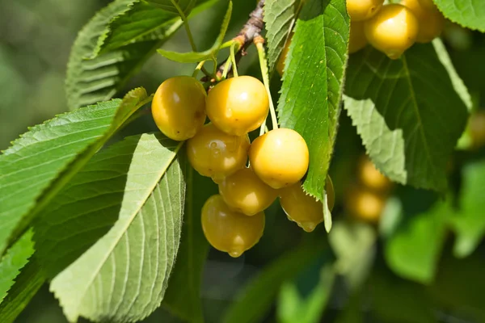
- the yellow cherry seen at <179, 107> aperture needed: 2.0cm
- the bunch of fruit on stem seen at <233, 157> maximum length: 6.2cm
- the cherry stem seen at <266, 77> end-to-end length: 3.1cm
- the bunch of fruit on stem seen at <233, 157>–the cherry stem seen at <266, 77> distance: 2.8cm
